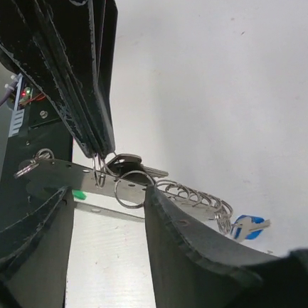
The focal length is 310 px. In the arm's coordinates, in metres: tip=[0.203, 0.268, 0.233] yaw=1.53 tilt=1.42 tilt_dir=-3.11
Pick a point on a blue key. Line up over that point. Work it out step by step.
Blue key: pixel (249, 226)
Going straight down, the gripper lands at: (194, 269)
Gap right in the image ≈ 0.063 m
Gap up in the image ≈ 0.037 m
Image right, in the arm's axes = (cos(yaw), sin(yaw)) = (cos(1.53), sin(1.53)) = (0.041, 0.999)
Image up, in the arm's axes = (-sin(yaw), cos(yaw)) = (-0.999, 0.041)
Move = gap right * image right + gap up * image up = 0.063 * (0.041, 0.999) + 0.037 * (-0.999, 0.041) = (-0.034, 0.064) m
New position = tip + move = (0.203, 0.268) + (-0.034, 0.064) = (0.169, 0.332) m
Length of the move = sqrt((-0.034)^2 + 0.064^2) = 0.072 m
Lined up before moving (within 0.02 m)? 0.072 >= 0.02, so no
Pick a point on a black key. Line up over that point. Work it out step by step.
Black key: pixel (126, 162)
Going straight down, the gripper lands at: (194, 269)
Gap right in the image ≈ 0.005 m, after correcting for the viewing angle (in raw pixels, the point is left of the landing spot)
Gap up in the image ≈ 0.023 m
Image right, in the arm's axes = (cos(yaw), sin(yaw)) = (cos(1.53), sin(1.53)) = (0.041, 0.999)
Image up, in the arm's axes = (-sin(yaw), cos(yaw)) = (-0.999, 0.041)
Move = gap right * image right + gap up * image up = 0.005 * (0.041, 0.999) + 0.023 * (-0.999, 0.041) = (-0.023, 0.006) m
New position = tip + move = (0.203, 0.268) + (-0.023, 0.006) = (0.180, 0.274) m
Length of the move = sqrt((-0.023)^2 + 0.006^2) = 0.024 m
Lined up before moving (within 0.02 m)? 0.024 >= 0.02, so no
